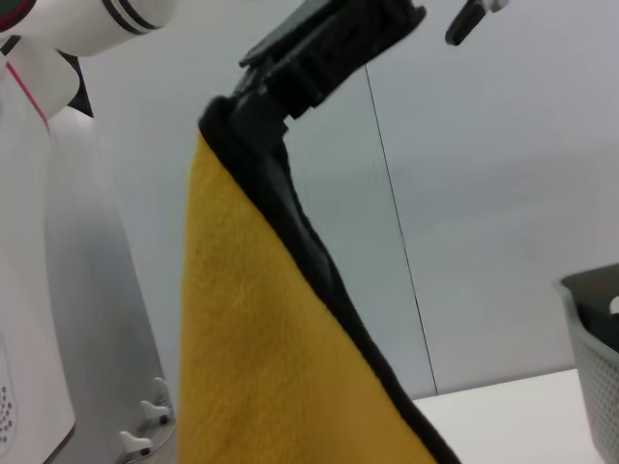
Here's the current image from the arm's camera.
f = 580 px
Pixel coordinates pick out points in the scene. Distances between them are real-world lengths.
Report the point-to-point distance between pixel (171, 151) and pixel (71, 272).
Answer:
approx. 80.1 in
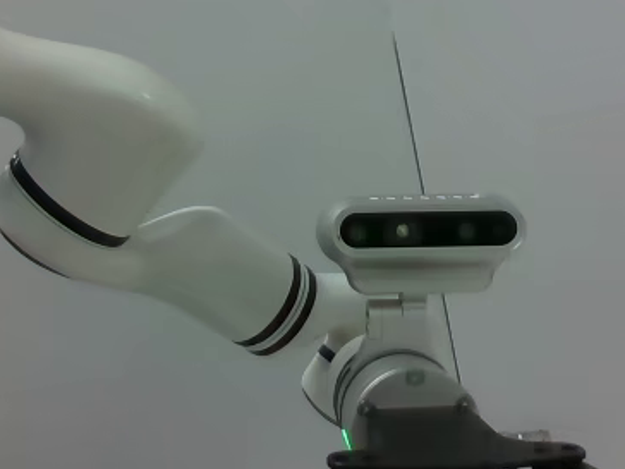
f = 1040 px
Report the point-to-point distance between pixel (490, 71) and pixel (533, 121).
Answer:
approx. 1.9 in
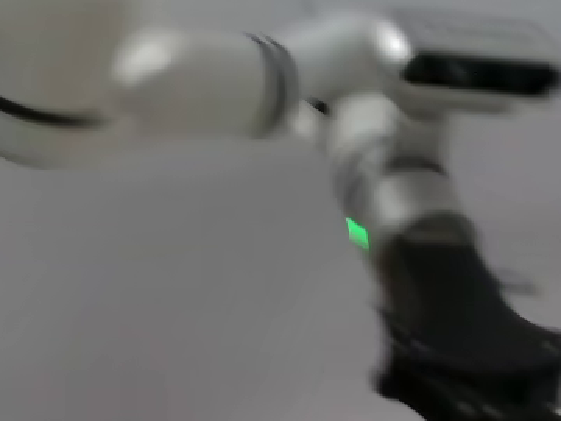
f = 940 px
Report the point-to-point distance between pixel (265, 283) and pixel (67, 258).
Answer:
approx. 6.2 in
